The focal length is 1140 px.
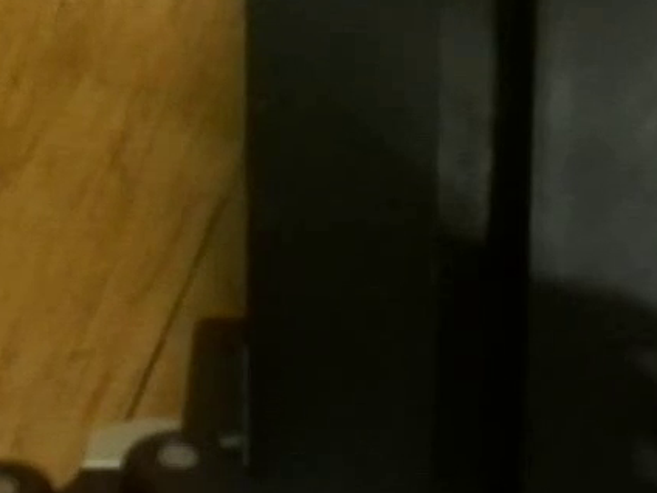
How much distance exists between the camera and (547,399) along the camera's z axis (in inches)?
6.27

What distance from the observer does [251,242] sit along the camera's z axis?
152 mm

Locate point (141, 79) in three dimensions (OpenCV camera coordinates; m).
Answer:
(-0.027, -0.024, 0.165)

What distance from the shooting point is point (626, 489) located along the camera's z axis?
0.162 m

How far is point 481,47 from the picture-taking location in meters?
0.161

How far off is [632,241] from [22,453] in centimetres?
9.5

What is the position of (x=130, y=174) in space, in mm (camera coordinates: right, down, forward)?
(-29, -11, 167)

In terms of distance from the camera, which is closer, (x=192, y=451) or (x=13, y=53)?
(x=192, y=451)

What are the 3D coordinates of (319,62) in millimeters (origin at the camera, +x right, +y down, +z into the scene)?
(-1, -24, 148)

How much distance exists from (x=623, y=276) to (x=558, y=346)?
13 mm

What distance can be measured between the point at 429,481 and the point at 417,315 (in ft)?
0.078

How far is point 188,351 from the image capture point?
17.2cm

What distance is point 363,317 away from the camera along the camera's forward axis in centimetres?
15.4

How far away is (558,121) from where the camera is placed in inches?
6.04

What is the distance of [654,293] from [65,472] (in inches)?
3.57

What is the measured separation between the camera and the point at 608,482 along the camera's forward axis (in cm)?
16.2

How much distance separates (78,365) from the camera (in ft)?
0.560

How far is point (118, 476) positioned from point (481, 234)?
2.60 inches

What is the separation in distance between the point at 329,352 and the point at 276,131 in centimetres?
3.1

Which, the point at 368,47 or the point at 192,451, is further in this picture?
the point at 368,47
